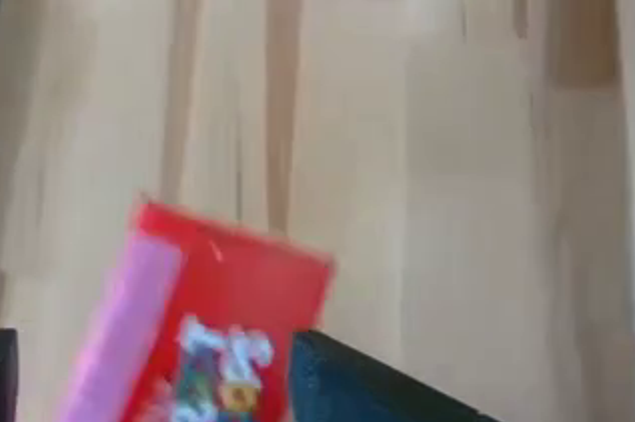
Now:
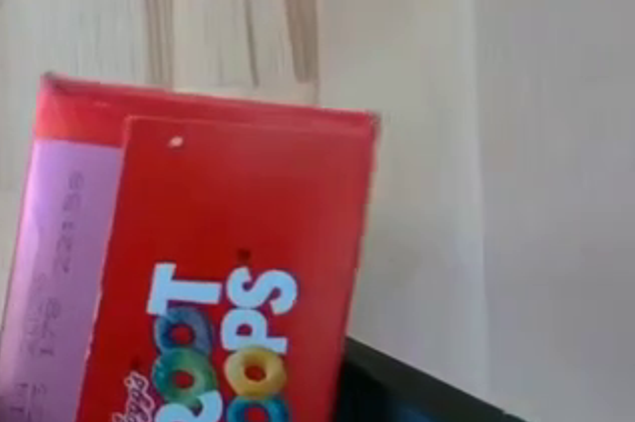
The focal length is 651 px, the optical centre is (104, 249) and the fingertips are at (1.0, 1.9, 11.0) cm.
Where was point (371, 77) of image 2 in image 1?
[329, 231]
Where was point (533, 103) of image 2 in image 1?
[447, 265]
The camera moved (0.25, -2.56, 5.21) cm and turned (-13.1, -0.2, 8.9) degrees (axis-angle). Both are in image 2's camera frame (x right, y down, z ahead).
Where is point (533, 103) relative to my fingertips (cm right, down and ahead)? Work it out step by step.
Match in image 1: (447, 265)
Lens distortion: small
Without the rotation = (447, 265) rotated by (13.1, 0.2, -8.9) degrees = (447, 59)
Disparity in x = 447 - 533 = -86 px
Pixels from centre = 447 - 104 = 343 px
Depth = (focal length × move right - pixels from centre × move ahead) / disparity = (651 × 0.25 - 343 × 5.21) / (-86) = (162.75 - 1787.03) / (-86) = -1624.28 / (-86) = 18.9 cm
Right of the camera ≈ 12.6 cm
Down from the camera ≈ -4.3 cm
From the fingertips = (right, down, depth) - fingertips = (12.6, -4.3, 18.9) - (1.0, 1.9, 11.0) = (11.6, -6.2, 7.9) cm
Between the fingers? no
